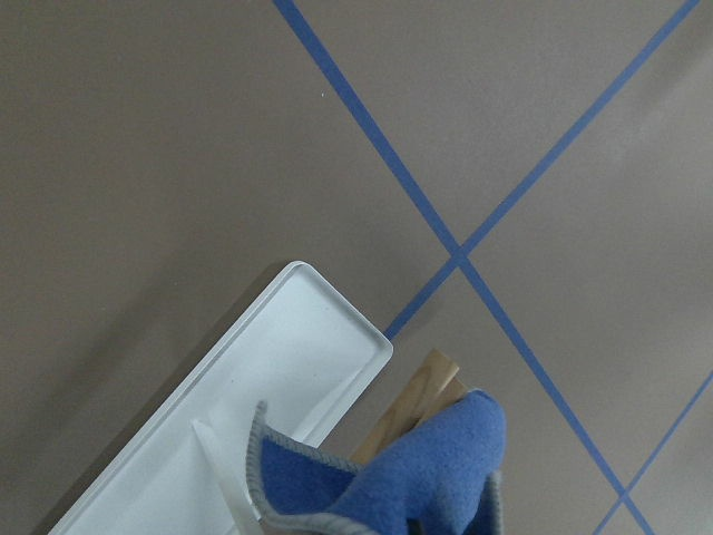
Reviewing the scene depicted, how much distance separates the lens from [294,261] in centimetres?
33.1

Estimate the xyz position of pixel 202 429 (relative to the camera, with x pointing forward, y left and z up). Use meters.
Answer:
(0.325, 0.097, -0.100)

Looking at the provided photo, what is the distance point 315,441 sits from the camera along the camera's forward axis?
14.40 inches

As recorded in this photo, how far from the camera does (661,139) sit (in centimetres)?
47.4

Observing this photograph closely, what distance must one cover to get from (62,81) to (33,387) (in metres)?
0.160

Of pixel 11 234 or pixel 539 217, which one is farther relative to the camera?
pixel 539 217

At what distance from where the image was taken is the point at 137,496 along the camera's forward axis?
31.7 centimetres

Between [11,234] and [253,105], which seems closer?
[11,234]

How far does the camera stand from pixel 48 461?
29.1cm

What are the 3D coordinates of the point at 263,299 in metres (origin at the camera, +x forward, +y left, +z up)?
(0.319, 0.058, -0.018)

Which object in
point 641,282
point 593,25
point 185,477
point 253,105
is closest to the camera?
point 253,105

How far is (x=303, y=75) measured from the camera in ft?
1.009

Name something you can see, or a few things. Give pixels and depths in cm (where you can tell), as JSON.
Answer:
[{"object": "bar", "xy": [417, 395]}, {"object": "towel", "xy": [412, 479], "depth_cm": 18.2}]

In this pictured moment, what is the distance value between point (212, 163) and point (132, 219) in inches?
2.10

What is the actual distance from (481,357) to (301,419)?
16.2 centimetres

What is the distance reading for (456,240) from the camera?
390 mm

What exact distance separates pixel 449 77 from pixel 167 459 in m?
0.309

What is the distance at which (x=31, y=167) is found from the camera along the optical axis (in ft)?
0.837
